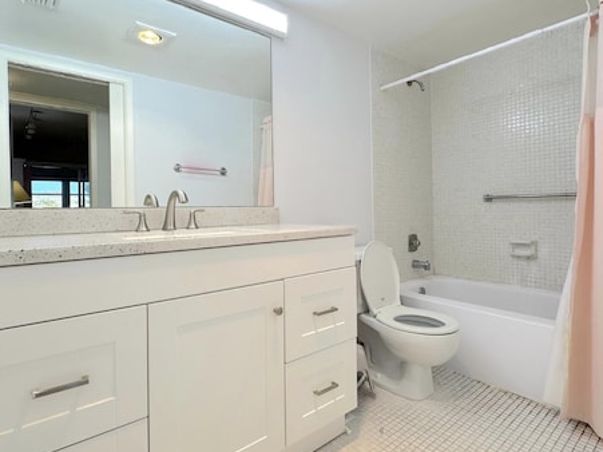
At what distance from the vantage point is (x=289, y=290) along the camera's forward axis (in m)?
1.29

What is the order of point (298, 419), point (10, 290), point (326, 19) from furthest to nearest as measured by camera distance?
point (326, 19) → point (298, 419) → point (10, 290)

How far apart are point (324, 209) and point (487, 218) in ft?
4.38

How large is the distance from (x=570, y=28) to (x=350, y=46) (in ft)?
4.49

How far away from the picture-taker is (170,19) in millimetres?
1576

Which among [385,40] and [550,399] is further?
[385,40]

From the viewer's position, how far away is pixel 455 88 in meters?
2.78

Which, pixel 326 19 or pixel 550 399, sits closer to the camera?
pixel 550 399

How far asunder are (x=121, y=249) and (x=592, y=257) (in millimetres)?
1806

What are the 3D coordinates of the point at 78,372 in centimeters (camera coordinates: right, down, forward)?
(-53, 35, 85)

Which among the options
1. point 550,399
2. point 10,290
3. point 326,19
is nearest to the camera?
point 10,290

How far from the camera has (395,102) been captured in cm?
263

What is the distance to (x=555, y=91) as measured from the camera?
234cm

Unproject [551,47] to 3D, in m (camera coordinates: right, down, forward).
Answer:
(1.63, -1.17, 2.34)

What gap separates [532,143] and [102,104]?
2600mm

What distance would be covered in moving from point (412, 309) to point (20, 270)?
1.77 metres

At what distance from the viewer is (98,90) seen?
4.67 feet

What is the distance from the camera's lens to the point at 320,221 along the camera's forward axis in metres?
2.17

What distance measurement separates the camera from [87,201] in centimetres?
138

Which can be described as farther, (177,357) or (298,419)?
(298,419)

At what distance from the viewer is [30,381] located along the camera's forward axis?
2.60ft

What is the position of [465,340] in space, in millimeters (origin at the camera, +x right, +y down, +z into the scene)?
(926, 640, 2092)

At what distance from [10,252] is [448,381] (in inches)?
82.3
